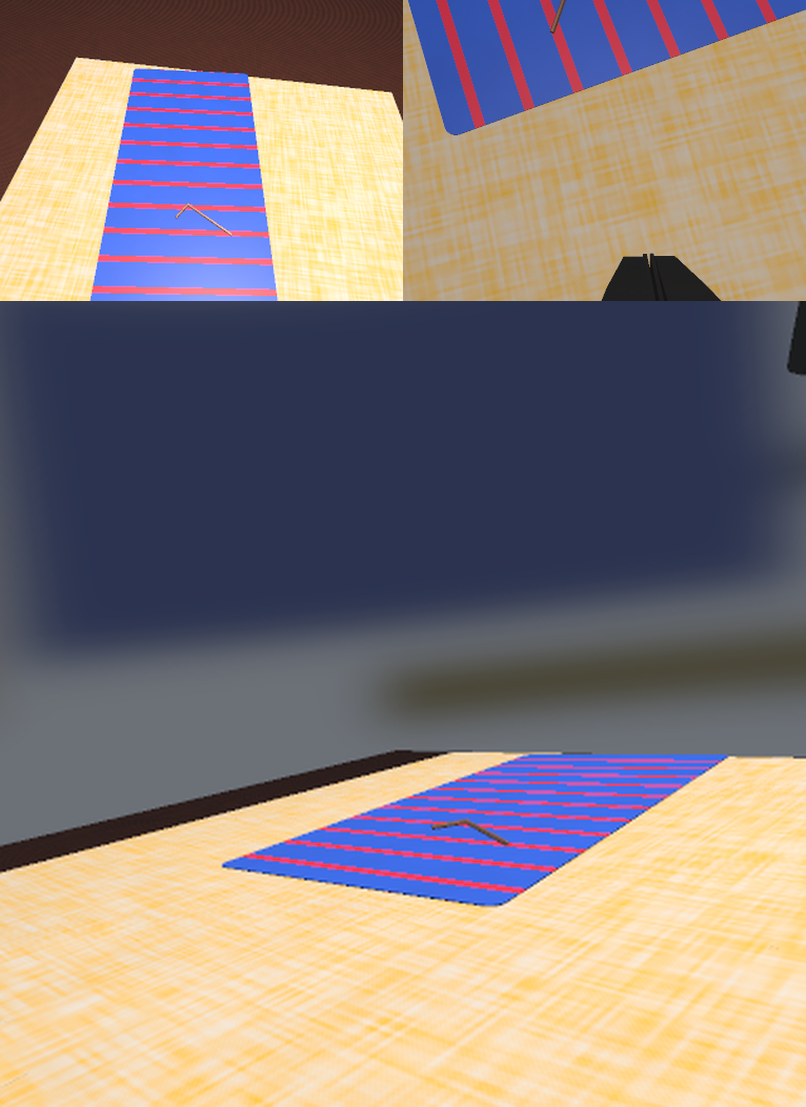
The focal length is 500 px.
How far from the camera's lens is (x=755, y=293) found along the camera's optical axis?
1.180ft

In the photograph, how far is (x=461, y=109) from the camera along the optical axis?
0.405 meters

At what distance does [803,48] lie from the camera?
39.7 cm

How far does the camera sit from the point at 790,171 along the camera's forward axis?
377 mm

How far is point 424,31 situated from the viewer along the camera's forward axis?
1.385 feet

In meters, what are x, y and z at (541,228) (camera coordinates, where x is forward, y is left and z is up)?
(0.381, 0.048, -0.059)

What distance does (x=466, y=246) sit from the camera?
0.382m

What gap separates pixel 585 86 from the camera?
0.402 m

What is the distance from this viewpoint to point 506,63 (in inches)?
16.17

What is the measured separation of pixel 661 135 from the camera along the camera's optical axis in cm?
39.0
